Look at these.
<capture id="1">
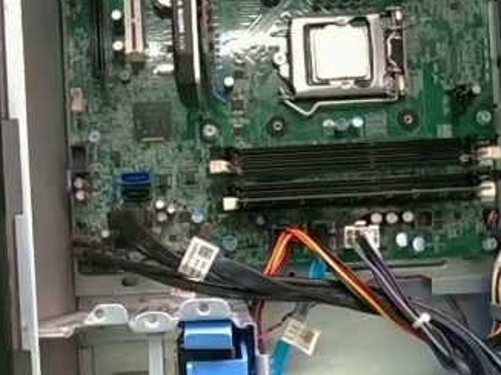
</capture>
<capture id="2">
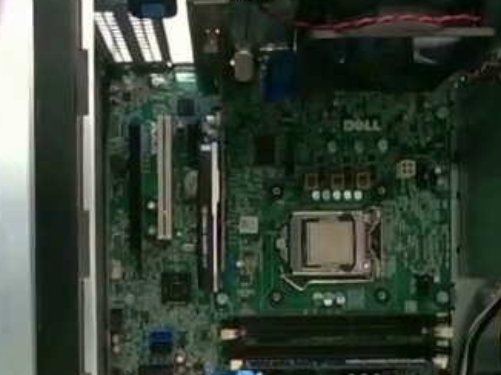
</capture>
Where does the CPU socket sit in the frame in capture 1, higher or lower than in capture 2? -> higher
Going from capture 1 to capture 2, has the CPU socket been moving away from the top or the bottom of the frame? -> the top
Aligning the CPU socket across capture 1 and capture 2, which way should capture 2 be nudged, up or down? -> up
